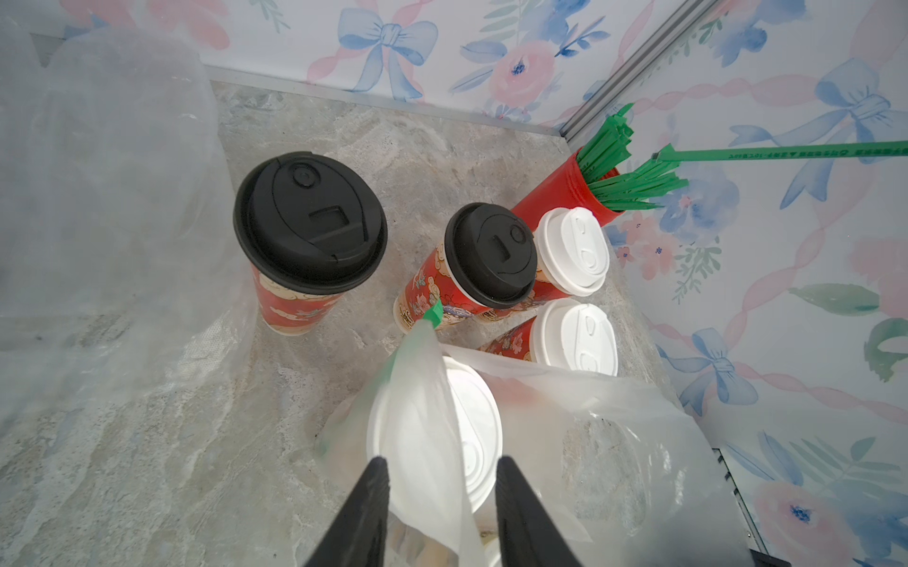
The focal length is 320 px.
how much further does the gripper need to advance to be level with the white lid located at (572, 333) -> I'd say 6.0 in.
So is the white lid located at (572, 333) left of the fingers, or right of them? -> Right, I think.
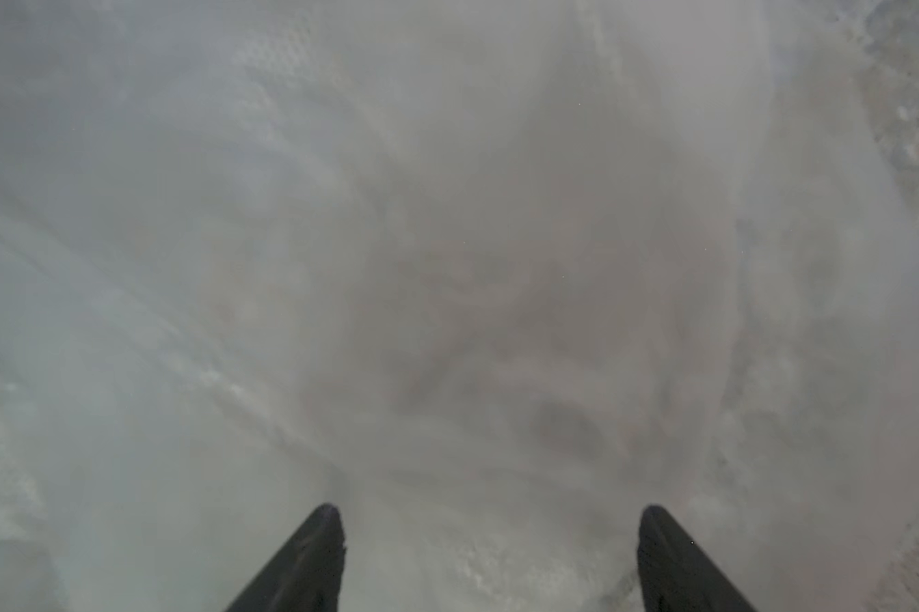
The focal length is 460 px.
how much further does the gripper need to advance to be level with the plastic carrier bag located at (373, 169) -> I'd say 1.7 in.
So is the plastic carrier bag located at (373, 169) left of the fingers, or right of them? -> Left, I think.
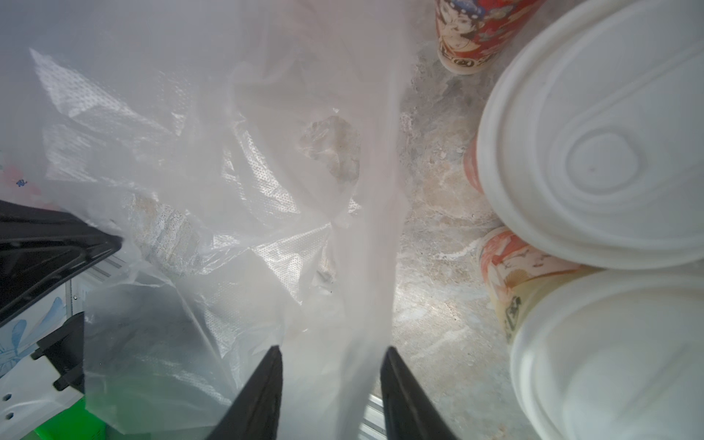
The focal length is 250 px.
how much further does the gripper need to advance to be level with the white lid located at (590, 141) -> I'd say 0.8 in.
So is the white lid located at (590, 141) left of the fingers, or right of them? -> Right, I think.
